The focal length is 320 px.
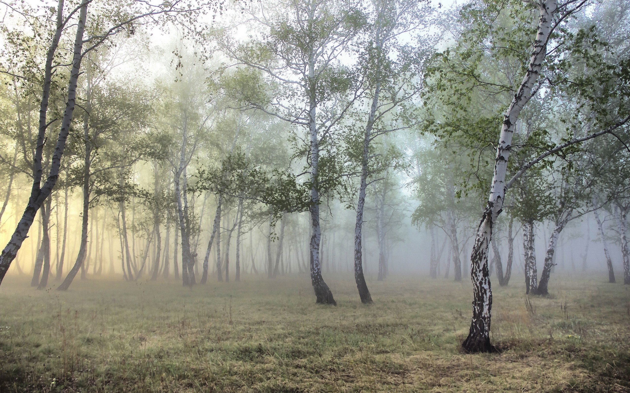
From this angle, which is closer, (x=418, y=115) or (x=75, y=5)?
(x=75, y=5)

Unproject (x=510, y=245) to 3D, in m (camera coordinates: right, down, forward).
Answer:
(12.09, 3.01, 19.78)

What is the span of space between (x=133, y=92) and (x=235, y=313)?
14.6m

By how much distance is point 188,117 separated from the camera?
22281mm

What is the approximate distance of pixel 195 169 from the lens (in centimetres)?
3519

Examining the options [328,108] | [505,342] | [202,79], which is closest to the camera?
[505,342]

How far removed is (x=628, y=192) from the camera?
1805 centimetres

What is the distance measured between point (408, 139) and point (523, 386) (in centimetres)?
3305

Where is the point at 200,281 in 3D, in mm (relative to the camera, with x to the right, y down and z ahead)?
(-8786, 6535, 24531)

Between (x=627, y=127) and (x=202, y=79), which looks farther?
(x=202, y=79)

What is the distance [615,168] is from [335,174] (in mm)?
14287

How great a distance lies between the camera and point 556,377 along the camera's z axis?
4.94 metres

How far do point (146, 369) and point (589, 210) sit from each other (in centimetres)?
1770

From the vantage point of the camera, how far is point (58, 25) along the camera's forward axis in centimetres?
736

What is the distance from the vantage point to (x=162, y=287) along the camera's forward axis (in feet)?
71.7

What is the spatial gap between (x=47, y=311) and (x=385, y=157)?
14.5m

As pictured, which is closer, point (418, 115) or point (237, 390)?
point (237, 390)

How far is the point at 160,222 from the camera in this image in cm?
2491

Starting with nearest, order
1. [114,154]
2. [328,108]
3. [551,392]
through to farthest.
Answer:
[551,392] → [328,108] → [114,154]

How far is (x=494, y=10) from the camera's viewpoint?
7.41m

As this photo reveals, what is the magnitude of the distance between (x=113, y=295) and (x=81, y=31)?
13.6 metres

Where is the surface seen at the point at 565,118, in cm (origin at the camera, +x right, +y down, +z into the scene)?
(1536, -480, 1959)

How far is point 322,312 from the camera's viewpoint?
11883 mm
